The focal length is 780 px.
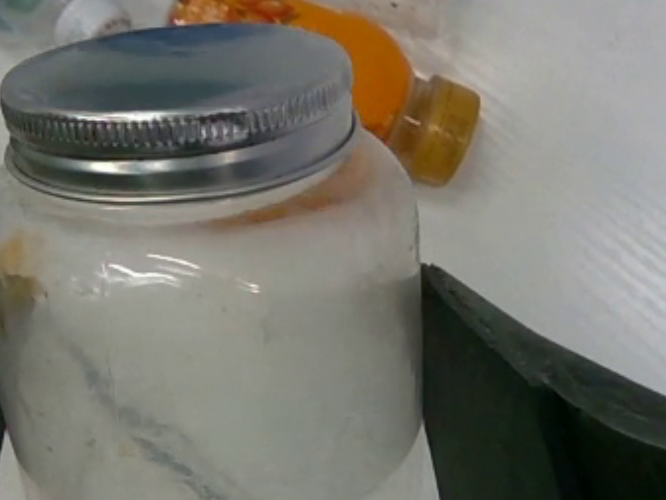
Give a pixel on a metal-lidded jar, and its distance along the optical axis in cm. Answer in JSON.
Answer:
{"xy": [186, 297], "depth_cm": 9.8}

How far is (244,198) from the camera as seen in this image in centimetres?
10.0

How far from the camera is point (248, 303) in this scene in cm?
10.1

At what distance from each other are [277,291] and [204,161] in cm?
2.0

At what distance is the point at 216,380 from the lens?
10.4cm

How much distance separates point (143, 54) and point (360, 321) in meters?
0.05

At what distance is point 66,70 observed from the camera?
109 millimetres

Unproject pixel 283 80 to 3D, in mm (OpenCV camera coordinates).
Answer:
(-7, -22, 102)

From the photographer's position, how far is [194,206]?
98 mm

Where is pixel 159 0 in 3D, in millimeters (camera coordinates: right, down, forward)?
(-80, -114, 344)

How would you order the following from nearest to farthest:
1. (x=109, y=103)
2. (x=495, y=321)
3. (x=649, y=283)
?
(x=109, y=103) < (x=495, y=321) < (x=649, y=283)

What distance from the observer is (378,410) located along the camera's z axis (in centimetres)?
12.5

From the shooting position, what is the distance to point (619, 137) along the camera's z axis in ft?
1.03

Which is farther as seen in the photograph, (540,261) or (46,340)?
(540,261)

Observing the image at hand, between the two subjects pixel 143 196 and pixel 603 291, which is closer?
pixel 143 196

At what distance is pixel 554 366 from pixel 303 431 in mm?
36

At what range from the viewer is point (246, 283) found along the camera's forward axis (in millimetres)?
100
